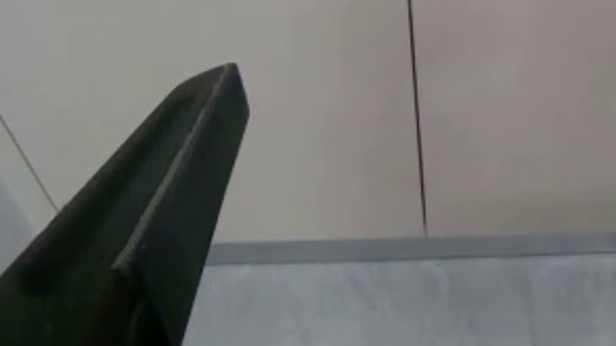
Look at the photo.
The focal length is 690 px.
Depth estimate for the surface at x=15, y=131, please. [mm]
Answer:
It's 719 millimetres away.
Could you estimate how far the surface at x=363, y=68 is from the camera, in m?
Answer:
Depth: 0.608 metres.
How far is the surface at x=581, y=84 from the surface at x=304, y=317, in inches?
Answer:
~17.2 inches
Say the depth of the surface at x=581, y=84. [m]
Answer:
It's about 0.590 metres away.
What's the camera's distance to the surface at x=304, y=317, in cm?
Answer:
Approximately 85.0 centimetres.
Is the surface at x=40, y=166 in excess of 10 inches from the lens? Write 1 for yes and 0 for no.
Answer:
1
